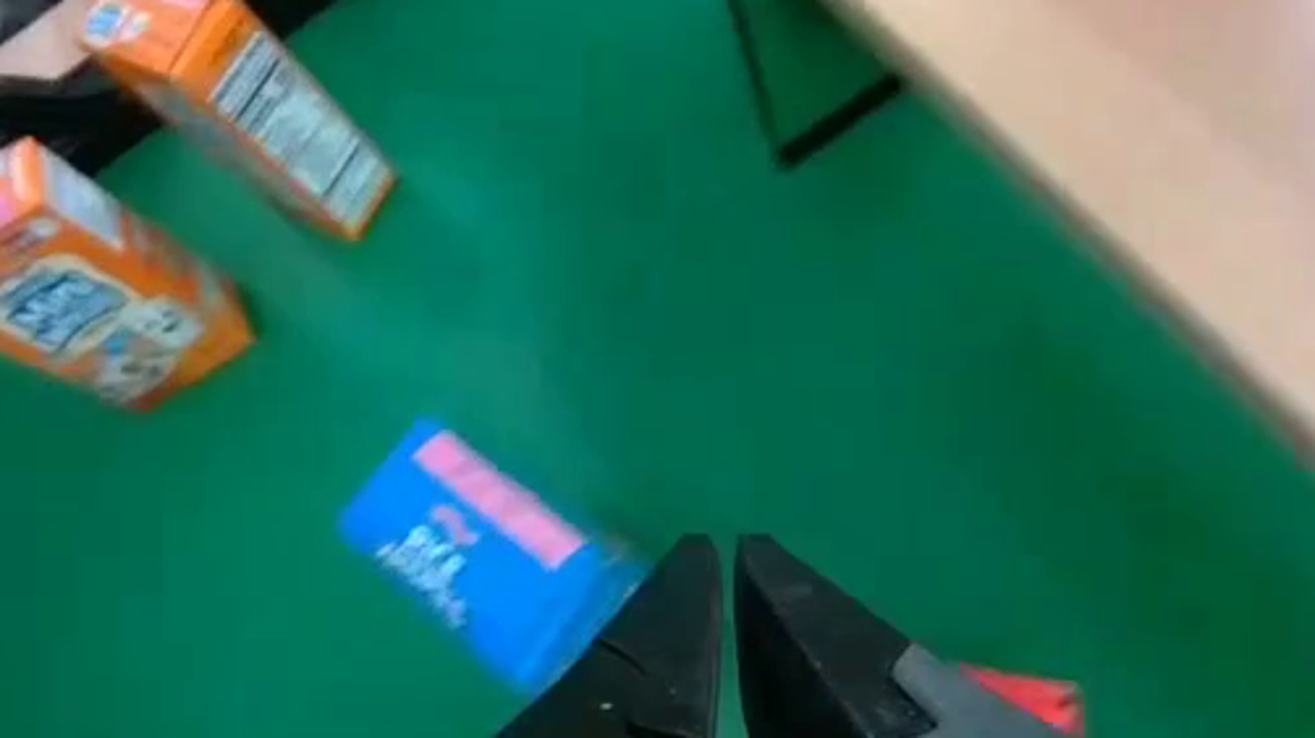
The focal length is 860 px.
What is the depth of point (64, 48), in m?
0.580
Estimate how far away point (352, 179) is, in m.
0.424
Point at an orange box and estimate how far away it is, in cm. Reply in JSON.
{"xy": [22, 260], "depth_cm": 35.2}
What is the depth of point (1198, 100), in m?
0.175
